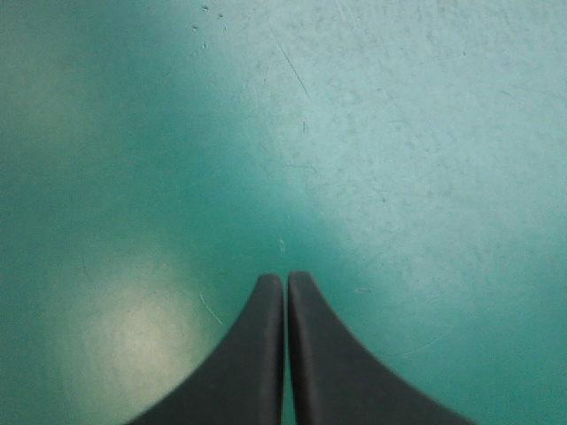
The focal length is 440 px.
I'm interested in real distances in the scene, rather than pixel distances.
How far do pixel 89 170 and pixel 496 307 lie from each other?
23.2 centimetres

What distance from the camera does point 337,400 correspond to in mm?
63

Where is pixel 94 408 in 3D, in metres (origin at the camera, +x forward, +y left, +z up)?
(0.239, 0.100, -0.118)

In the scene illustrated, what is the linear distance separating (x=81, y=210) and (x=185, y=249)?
0.206 feet

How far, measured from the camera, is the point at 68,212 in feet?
0.814

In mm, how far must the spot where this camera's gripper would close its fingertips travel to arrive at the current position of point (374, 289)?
127

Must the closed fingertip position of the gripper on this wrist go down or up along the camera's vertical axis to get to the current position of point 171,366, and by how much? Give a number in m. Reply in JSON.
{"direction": "down", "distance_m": 0.063}

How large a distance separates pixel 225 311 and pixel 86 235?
89 millimetres

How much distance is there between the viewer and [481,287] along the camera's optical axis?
0.232 meters

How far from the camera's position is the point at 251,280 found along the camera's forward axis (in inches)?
9.42

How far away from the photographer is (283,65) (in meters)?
0.247

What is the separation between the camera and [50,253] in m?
0.247

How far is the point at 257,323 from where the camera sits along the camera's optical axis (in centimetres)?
8.9

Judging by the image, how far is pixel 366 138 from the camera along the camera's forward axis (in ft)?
0.791

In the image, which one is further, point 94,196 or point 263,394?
point 94,196

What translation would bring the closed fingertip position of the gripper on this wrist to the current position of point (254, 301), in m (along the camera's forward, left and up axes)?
(-0.021, 0.007, 0.006)

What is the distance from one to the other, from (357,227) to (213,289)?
86 millimetres

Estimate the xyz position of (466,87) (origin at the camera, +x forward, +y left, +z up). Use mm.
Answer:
(239, -101, 56)

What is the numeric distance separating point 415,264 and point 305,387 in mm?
177

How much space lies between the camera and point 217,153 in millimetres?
246

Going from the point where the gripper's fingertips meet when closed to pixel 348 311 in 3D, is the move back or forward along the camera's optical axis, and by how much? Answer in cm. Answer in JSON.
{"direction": "forward", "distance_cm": 11.5}

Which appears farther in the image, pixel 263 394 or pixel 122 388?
pixel 122 388

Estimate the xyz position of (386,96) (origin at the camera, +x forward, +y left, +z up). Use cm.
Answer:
(24.2, -5.9, 5.2)

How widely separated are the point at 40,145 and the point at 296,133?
0.479 feet
